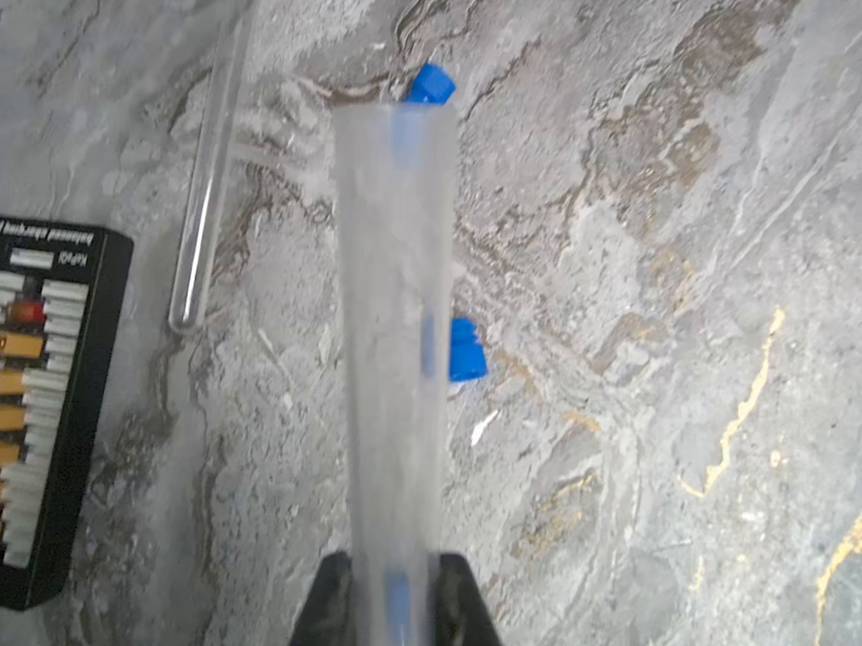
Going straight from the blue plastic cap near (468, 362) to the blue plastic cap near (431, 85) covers 10.3 cm.
